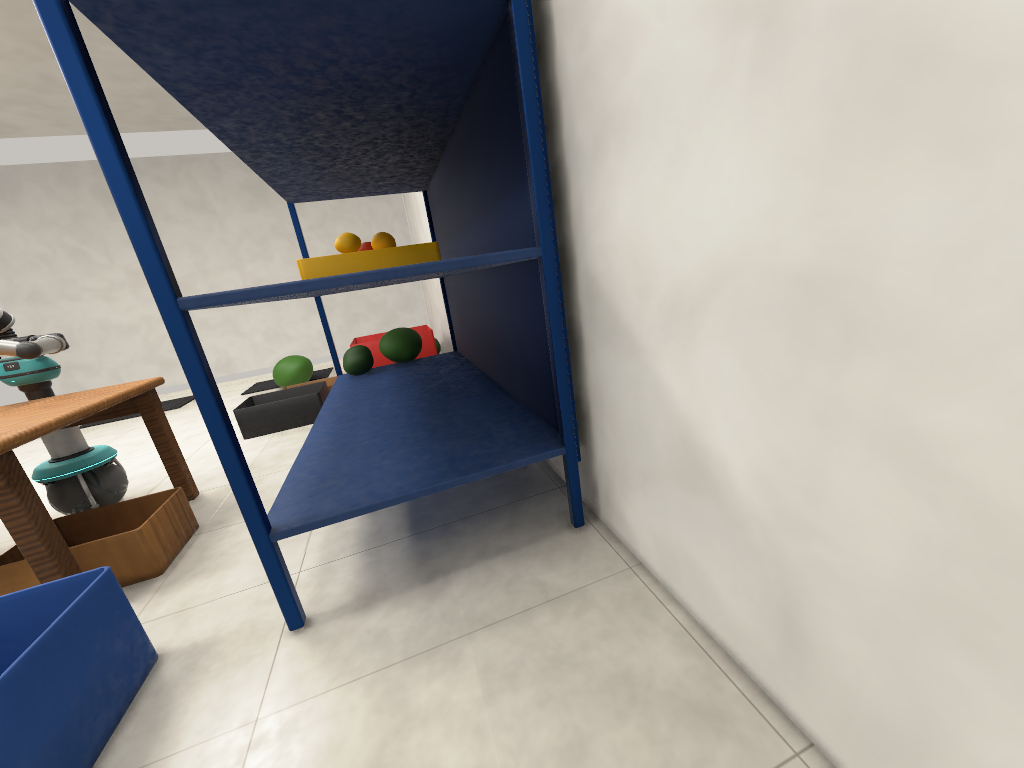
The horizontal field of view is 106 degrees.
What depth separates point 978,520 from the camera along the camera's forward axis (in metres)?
0.499

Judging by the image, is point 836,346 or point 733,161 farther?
point 733,161

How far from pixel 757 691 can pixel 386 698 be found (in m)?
0.966

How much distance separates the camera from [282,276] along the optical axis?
22.913ft

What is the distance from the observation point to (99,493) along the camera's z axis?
2317 mm

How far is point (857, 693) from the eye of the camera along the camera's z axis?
713 millimetres

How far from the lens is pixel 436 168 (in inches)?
109.82

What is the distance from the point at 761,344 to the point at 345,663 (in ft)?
4.709

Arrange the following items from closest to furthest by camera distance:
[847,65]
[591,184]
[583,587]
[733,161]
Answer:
[847,65] → [733,161] → [591,184] → [583,587]

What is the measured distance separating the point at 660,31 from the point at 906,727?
135.9cm

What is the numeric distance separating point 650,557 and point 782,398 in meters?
0.828

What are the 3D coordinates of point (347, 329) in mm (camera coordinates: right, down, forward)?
(-3221, -1067, 7524)

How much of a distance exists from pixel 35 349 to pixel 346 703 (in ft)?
7.768

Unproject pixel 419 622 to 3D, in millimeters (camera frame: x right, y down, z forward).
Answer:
(-310, 799, 1287)

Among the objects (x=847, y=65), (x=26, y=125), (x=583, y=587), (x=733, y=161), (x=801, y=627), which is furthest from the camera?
(x=26, y=125)

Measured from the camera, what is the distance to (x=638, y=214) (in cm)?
98.4

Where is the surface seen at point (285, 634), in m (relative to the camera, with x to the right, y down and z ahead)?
(-0.779, 0.861, 1.321)

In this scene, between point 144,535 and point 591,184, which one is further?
point 144,535

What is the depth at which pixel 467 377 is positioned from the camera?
2.761m

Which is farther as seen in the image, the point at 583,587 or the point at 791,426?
the point at 583,587

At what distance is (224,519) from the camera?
2.122 m

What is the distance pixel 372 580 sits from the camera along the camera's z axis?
1.506m

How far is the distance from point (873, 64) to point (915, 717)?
0.983 metres
